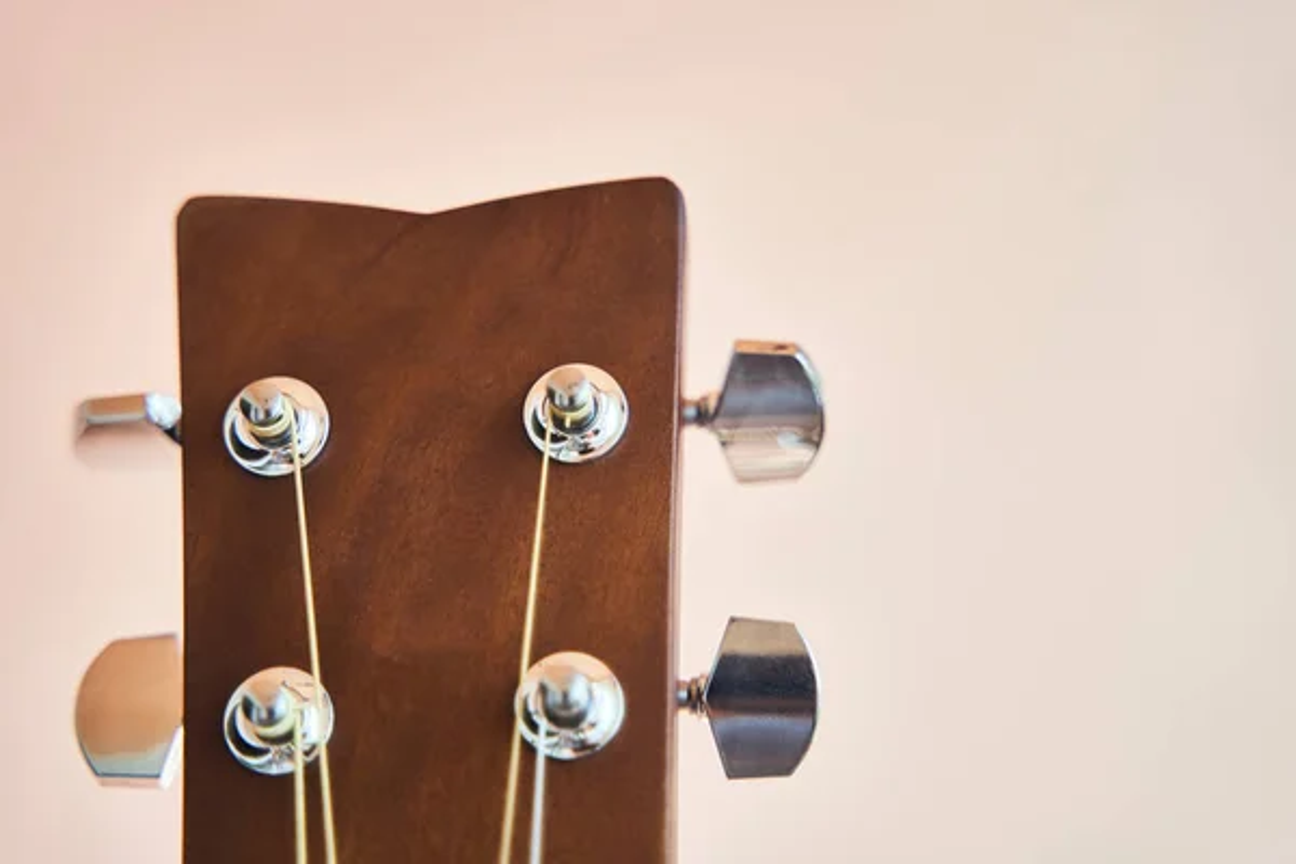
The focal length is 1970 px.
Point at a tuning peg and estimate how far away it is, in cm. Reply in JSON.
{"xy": [759, 698], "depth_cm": 28.7}
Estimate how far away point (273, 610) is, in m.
0.290
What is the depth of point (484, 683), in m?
0.285
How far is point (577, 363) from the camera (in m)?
0.293
